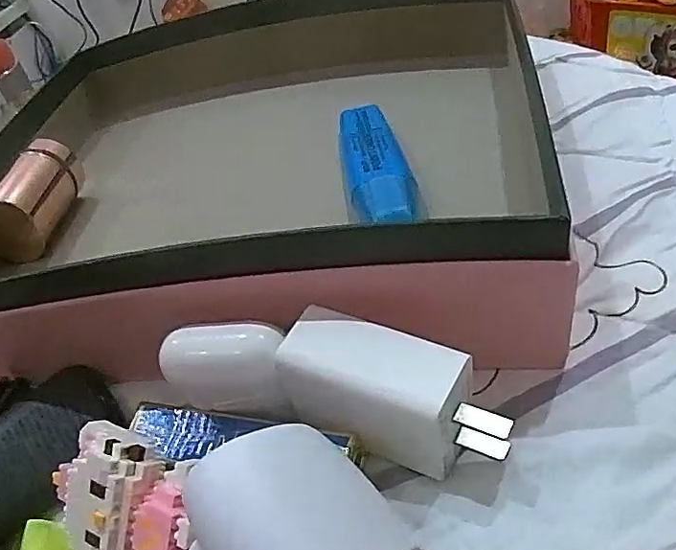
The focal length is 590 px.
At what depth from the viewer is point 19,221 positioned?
268 millimetres

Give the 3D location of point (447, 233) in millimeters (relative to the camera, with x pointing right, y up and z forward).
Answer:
(28, 11, 151)

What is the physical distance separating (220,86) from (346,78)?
8.3 centimetres

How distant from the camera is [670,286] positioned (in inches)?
7.49

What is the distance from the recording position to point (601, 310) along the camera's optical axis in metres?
0.189

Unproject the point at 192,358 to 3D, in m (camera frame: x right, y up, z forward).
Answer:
(-0.043, -0.023, 0.170)

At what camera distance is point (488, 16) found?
0.314 meters

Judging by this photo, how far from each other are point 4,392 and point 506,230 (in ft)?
0.663

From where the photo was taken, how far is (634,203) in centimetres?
22.4

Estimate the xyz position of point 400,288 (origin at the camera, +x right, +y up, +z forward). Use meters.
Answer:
(0.017, -0.004, 0.163)

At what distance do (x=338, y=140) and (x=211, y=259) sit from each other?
14.8 centimetres

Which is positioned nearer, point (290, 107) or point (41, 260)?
point (41, 260)

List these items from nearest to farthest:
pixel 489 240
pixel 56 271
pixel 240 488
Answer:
1. pixel 240 488
2. pixel 489 240
3. pixel 56 271

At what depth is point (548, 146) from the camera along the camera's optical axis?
0.169 m

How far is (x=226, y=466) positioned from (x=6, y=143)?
0.917 feet

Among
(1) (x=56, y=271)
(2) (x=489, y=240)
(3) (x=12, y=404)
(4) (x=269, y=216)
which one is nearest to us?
(2) (x=489, y=240)

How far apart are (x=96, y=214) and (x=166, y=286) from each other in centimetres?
15.5

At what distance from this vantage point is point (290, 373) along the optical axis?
160mm

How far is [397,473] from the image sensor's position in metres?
0.163

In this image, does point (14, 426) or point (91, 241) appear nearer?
point (14, 426)

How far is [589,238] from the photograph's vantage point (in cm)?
21.5

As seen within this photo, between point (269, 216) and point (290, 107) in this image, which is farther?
point (290, 107)

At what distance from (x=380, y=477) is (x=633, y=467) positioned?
2.93 inches
